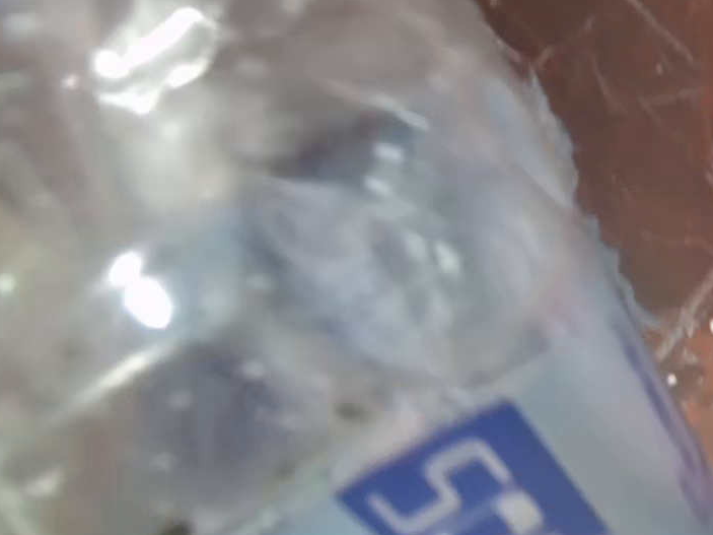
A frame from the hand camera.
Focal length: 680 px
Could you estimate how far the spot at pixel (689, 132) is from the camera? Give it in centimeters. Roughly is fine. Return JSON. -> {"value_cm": 10}
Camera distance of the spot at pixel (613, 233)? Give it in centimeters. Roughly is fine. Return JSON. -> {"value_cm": 12}
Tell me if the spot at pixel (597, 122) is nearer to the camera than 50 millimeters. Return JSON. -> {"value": false}
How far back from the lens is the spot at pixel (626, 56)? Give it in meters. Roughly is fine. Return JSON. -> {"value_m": 0.09}
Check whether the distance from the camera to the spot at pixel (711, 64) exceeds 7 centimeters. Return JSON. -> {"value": true}
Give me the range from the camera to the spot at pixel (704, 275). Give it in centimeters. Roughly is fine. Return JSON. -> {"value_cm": 12}
